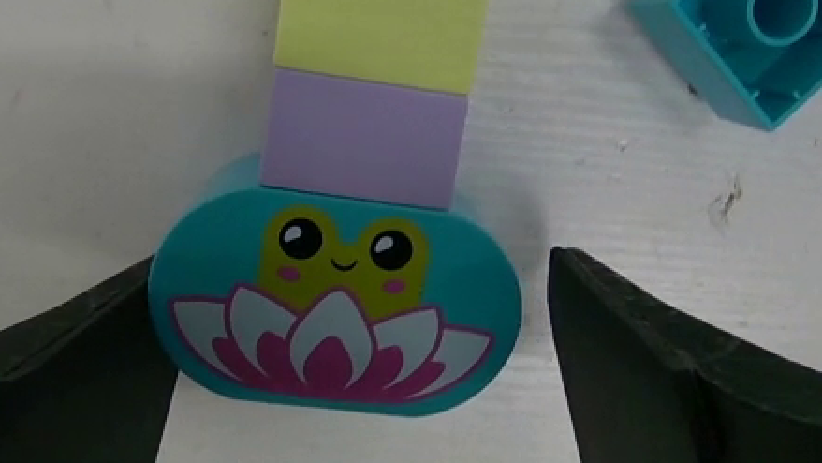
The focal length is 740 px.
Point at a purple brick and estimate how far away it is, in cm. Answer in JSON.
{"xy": [343, 137], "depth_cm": 11.2}
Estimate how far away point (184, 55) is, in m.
0.14
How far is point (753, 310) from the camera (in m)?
0.16
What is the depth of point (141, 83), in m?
0.14
